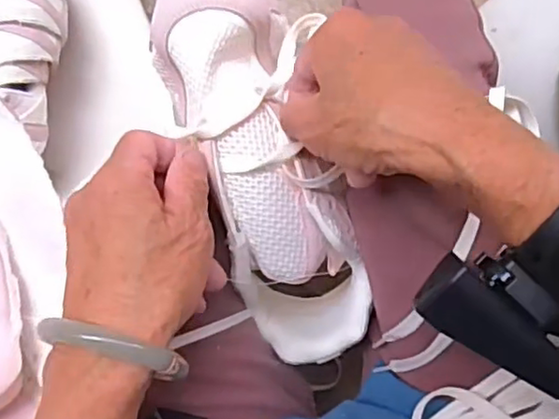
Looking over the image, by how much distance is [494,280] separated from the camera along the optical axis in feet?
0.84

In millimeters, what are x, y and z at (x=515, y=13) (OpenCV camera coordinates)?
(251, -209, 662)

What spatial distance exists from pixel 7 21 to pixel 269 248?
0.40 metres

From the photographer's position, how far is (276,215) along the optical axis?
13.77 inches

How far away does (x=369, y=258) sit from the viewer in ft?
1.19

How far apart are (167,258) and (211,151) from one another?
0.258ft

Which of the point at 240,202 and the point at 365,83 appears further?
the point at 240,202

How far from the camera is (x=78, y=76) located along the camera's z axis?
694 mm

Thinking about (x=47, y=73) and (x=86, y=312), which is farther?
(x=47, y=73)

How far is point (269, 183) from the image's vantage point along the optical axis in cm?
34.5

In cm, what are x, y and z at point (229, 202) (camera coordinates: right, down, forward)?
(-2.7, -0.4, 34.9)

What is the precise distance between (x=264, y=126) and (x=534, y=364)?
6.99 inches

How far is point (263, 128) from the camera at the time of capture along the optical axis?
0.34 metres

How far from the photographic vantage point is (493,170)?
23.0 centimetres

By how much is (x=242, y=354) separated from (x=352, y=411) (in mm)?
78

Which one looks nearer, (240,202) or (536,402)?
(536,402)

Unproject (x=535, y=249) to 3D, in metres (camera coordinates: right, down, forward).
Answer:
(0.094, 0.015, 0.229)

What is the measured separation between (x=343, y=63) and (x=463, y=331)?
0.403 ft

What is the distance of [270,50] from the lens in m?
0.37

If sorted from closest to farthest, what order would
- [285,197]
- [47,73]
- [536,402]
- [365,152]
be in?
[365,152]
[536,402]
[285,197]
[47,73]

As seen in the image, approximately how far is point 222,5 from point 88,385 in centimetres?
19.6

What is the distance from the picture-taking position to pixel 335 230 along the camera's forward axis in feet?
1.14

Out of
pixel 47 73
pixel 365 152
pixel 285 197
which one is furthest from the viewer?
pixel 47 73
